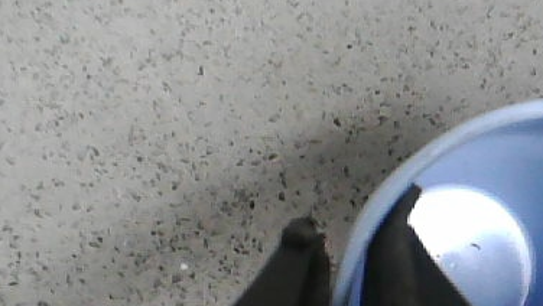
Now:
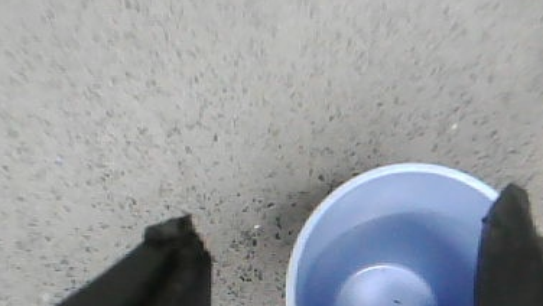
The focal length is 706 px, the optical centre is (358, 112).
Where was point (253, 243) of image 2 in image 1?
[250, 205]
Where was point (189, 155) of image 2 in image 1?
[167, 92]
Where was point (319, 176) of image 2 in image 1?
[335, 121]
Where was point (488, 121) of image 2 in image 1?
out of view
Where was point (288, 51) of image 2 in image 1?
out of view
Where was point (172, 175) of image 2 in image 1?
[145, 118]
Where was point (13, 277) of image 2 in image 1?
out of view
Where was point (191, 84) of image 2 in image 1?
[169, 2]
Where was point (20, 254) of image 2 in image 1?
out of view
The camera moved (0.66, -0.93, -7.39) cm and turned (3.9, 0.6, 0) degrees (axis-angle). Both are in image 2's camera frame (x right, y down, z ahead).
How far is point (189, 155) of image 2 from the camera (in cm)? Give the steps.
In image 1: (167, 92)
Lens distortion: small
With the camera's turn undone = (167, 92) rotated by (-3.9, -0.6, 0) degrees = (159, 140)
Disparity in x = 159 - 189 = -30 px
Pixels from centre = 159 - 358 = -199 px
Depth = (focal length · move right - pixels from centre · move ahead) / disparity = (706 · 0.66 - (-199) · (-7.39)) / (-30) = (465.96 - 1470.61) / (-30) = -1004.65 / (-30) = 33.5 cm
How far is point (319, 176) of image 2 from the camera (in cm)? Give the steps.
In image 1: (335, 121)
Lens distortion: small
With the camera's turn undone = (335, 121) rotated by (-3.9, -0.6, 0) degrees = (328, 169)
Disparity in x = 328 - 319 = 9 px, too small to triangulate
Depth ≈ 32.7 cm
